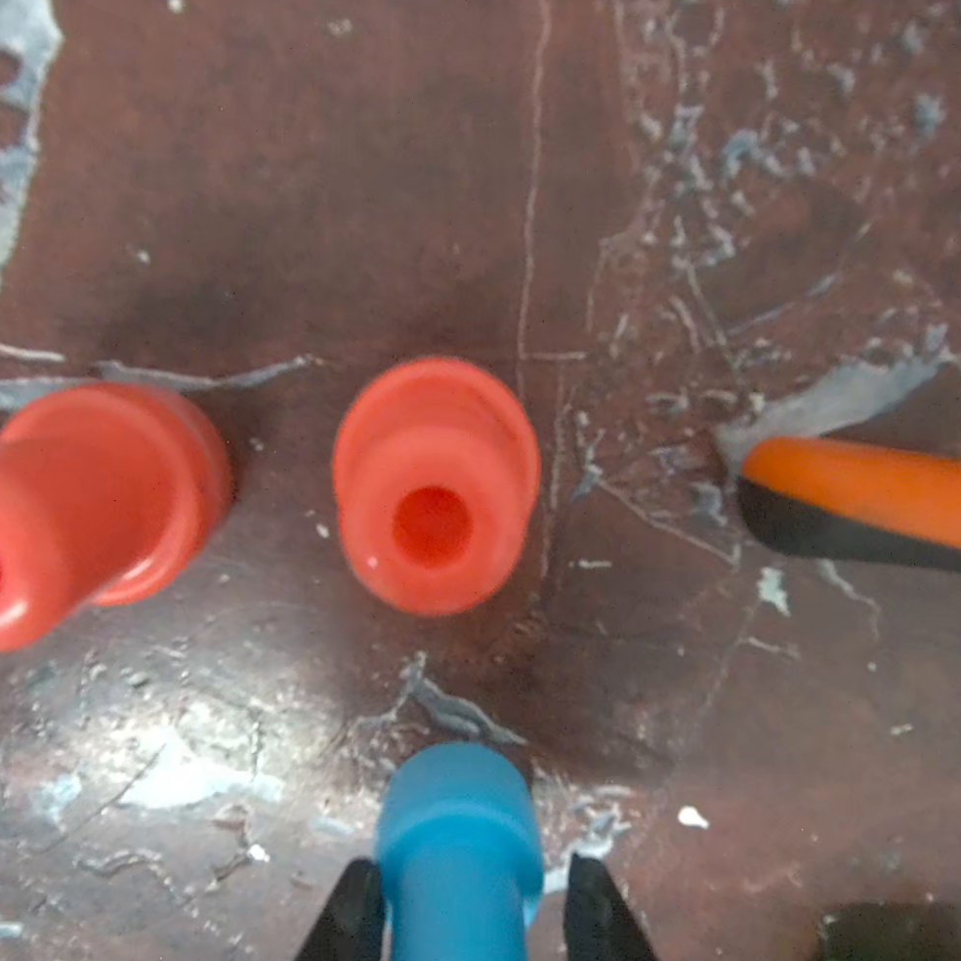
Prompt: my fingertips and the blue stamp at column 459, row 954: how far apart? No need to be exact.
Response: ~19 mm

